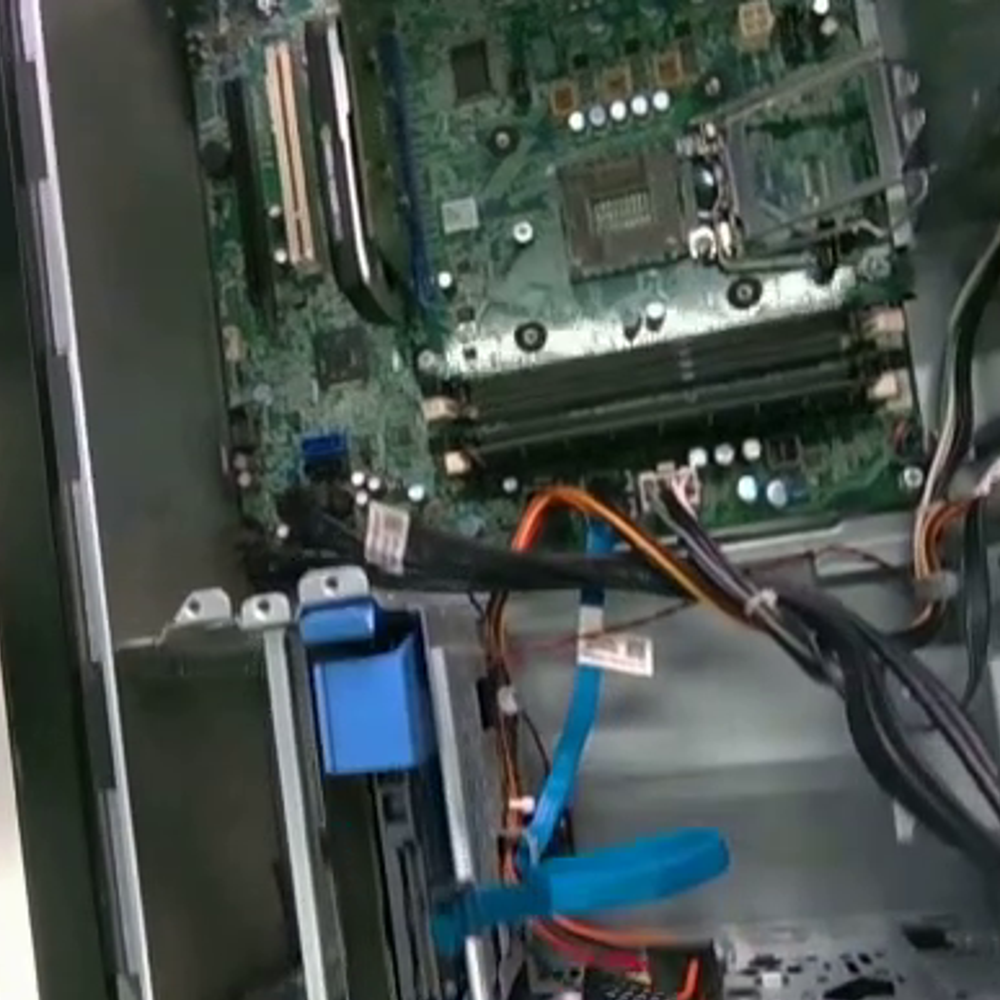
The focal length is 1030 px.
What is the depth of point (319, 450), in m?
0.39
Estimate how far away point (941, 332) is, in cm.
34.6
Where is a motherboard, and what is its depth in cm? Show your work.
Position in the image: (533, 244)
Edge pixels: (215, 270), (902, 262)
Span in pixels = sqrt((902 - 215)**2 + (270 - 262)**2) = 687 px
Actual span ~ 25.2 cm
Depth = focal length * actual span / span in pixels = 1030 * 25.2 / 687 = 37.8 cm
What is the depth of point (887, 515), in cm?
35.2
